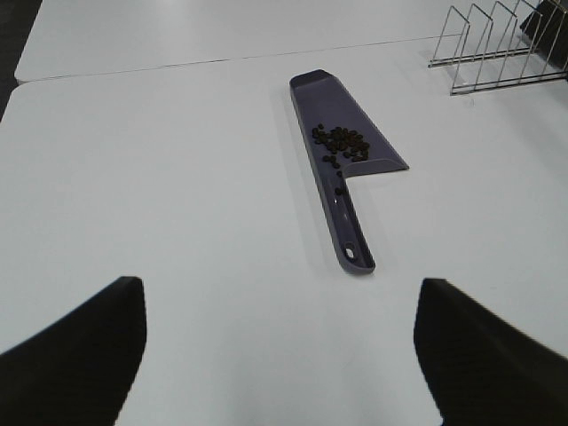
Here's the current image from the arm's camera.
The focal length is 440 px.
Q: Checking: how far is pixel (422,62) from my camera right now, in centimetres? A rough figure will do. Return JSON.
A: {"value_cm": 64}
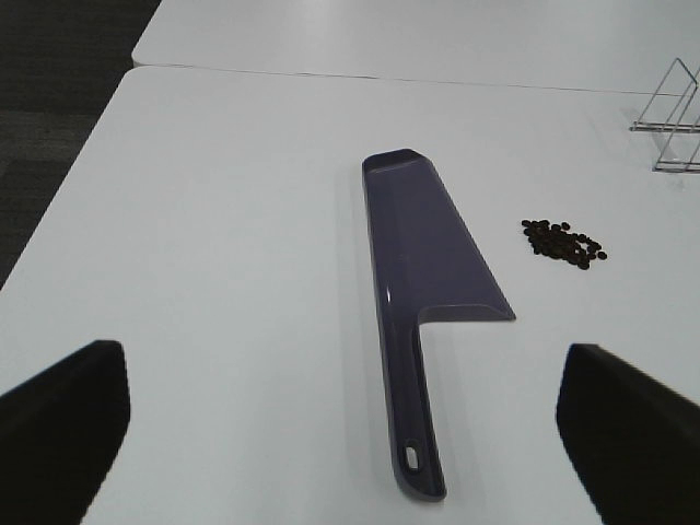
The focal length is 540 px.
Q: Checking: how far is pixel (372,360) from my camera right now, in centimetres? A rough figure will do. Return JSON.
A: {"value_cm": 41}
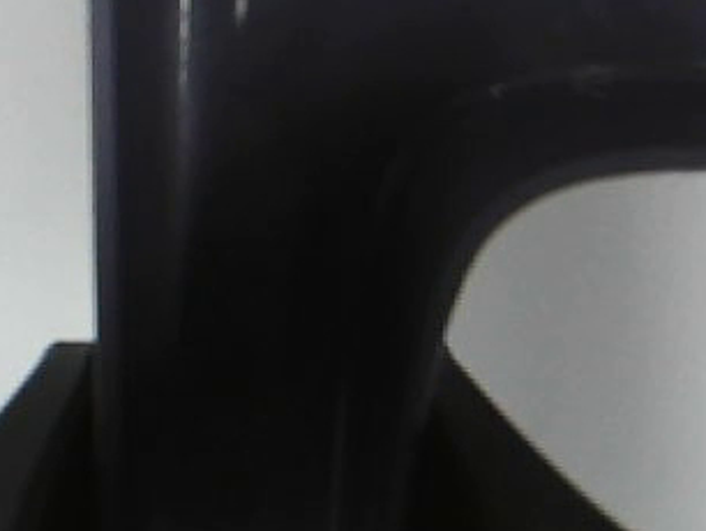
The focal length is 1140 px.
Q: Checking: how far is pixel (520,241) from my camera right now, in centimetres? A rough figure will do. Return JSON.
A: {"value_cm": 21}
